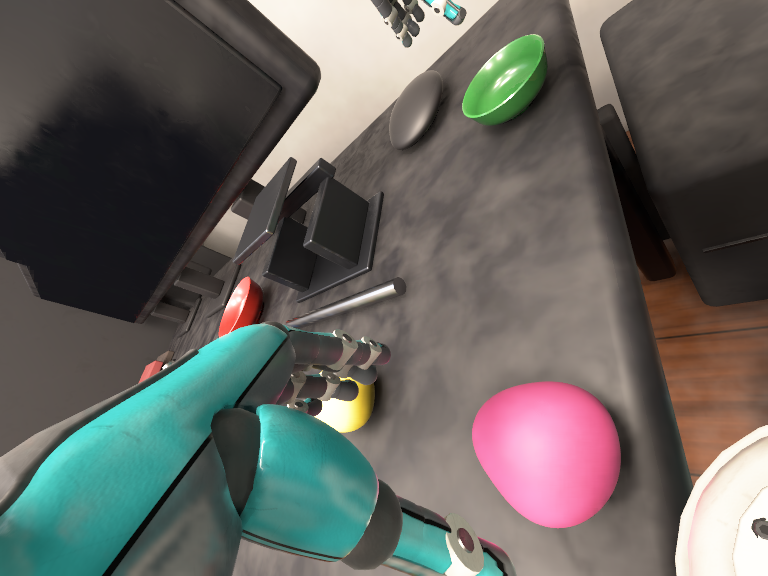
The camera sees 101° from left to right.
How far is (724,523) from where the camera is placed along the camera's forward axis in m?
0.07

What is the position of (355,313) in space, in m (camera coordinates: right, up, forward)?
(-0.033, -0.029, 0.363)

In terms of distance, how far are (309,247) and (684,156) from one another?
49.9 centimetres

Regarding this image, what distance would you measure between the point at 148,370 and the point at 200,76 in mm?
1270

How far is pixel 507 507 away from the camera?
17.2 centimetres

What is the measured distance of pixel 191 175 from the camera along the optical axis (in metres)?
0.47

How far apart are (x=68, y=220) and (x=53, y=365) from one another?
0.96m

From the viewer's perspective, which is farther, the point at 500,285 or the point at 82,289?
the point at 82,289

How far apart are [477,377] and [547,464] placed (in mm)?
95

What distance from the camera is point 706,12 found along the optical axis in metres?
0.47

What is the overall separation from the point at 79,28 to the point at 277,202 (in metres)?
0.24

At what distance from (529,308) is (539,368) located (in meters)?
0.04

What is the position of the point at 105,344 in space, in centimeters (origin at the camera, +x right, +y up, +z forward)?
(-117.0, -23.7, 133.1)

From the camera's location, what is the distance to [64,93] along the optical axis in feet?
1.22

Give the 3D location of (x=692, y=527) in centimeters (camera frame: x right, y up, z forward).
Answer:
(7.4, -5.8, 7.6)

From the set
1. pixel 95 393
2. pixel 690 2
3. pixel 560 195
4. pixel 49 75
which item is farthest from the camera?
pixel 95 393

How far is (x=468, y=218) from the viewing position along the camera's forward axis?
0.28m

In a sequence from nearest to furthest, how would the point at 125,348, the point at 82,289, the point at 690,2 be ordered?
the point at 690,2 < the point at 82,289 < the point at 125,348

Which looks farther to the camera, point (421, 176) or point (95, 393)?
point (95, 393)

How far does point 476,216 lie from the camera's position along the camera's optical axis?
0.904 ft

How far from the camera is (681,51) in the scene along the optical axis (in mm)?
472

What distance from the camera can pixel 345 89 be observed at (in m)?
0.99

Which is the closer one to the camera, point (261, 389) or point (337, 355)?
point (261, 389)
